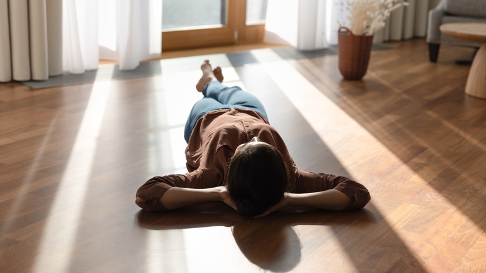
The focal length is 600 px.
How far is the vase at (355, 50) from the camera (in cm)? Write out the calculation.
Edge pixels: (346, 27), (346, 80)
Real span: about 33.6 cm
Apparent span = 80 - 27 = 53 px
Distance = focal length * real span / apparent span = 600 * 33.6 / 53 = 380.4 cm
